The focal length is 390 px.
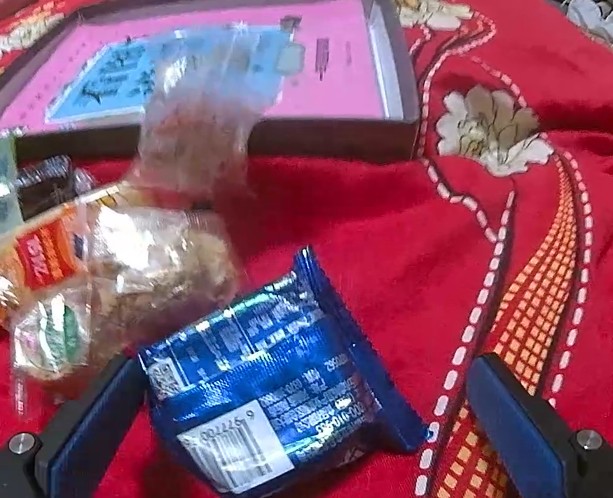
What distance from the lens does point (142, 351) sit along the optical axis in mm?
106

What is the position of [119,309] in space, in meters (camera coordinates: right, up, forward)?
(-0.059, -0.019, 0.113)

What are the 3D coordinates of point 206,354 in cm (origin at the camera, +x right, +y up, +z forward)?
(-2.8, -3.0, 10.5)

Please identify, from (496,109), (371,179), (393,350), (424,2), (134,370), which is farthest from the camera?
(424,2)

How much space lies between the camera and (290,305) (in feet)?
0.359

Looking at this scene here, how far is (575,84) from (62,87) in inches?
15.11

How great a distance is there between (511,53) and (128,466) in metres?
0.319

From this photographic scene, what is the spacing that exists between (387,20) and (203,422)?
0.899 feet

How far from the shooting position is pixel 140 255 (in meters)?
0.120

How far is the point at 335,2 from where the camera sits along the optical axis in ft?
0.949

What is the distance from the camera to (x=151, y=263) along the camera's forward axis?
0.388ft

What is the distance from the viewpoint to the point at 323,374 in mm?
101

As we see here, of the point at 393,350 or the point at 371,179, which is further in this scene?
the point at 371,179

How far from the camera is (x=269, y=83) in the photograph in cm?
22.2

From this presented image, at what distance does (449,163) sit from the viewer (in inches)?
6.66

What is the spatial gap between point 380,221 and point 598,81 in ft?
0.781

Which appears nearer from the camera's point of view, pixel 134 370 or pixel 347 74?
pixel 134 370

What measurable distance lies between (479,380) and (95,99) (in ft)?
0.890

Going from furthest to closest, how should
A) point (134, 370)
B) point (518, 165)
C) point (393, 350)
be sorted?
point (518, 165) > point (393, 350) > point (134, 370)

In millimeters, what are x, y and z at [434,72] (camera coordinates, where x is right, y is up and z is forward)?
(76, 105, 206)

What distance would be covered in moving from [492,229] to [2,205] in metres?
0.238

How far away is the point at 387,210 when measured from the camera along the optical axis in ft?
0.521

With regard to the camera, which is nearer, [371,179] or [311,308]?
[311,308]
